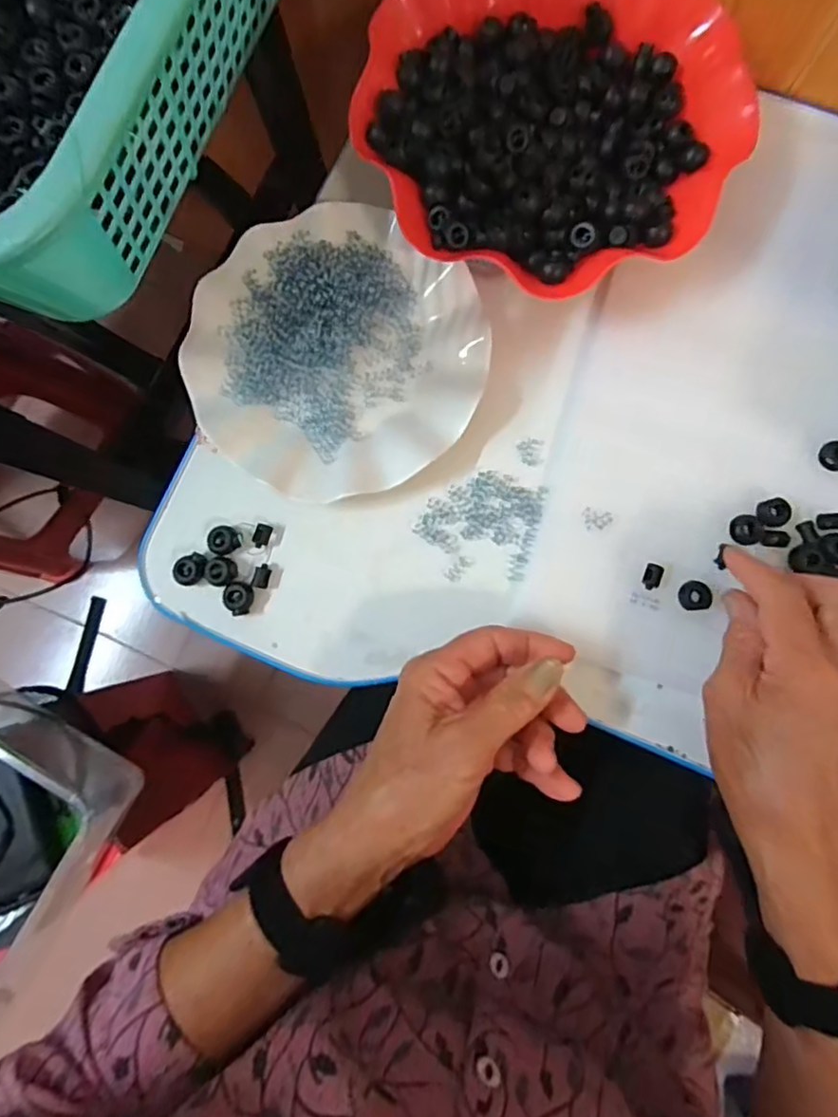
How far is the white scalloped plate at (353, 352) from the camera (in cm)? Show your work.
Edge pixels: (178, 354), (490, 352)
Real span ≈ 19.5 cm
Apparent span = √((490 - 178)² + (354 - 352)²) = 312 px
Focal length ≈ 600 px
Depth = focal length · real span / apparent span = 600 · 19.5 / 312 = 37.5 cm
